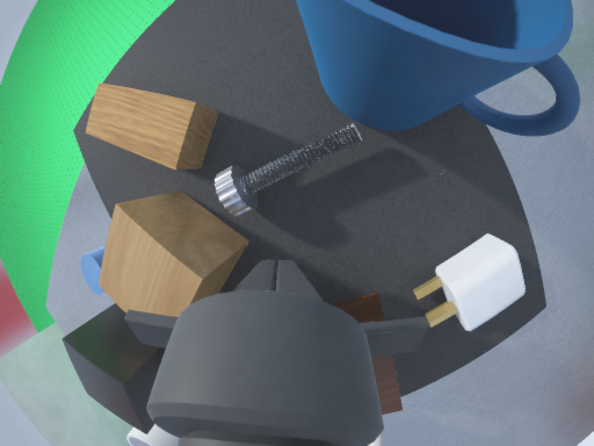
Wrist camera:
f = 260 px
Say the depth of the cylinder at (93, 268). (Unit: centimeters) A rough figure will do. ~18 cm
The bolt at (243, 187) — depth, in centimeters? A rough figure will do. ~14 cm
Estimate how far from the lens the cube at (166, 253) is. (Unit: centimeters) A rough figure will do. ~11 cm
